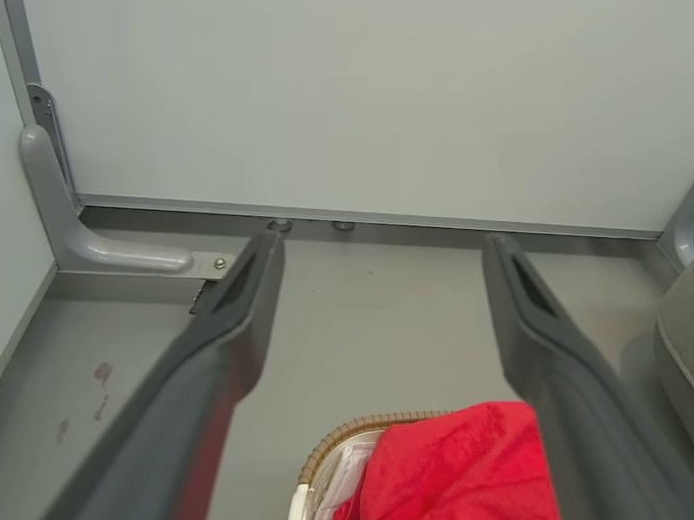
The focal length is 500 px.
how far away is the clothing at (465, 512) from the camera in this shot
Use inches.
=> around 14 in
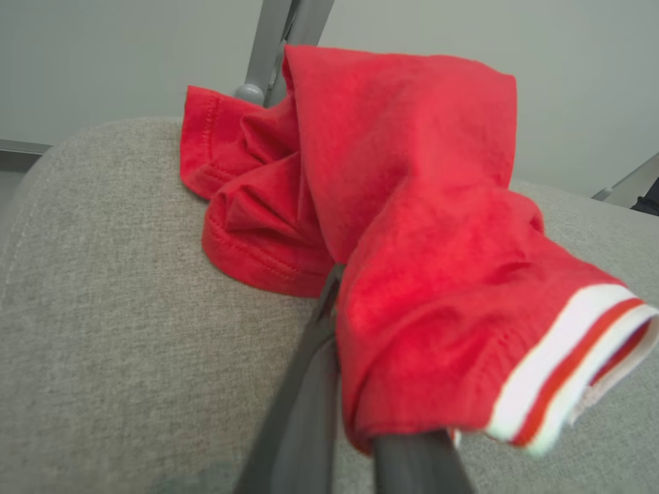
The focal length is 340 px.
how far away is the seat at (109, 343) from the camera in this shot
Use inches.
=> around 5 in
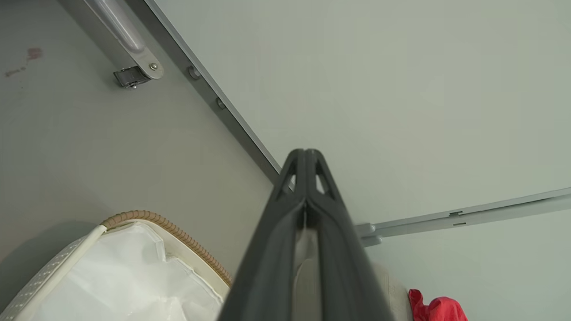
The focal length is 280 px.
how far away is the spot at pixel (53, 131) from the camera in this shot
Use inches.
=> around 17 in
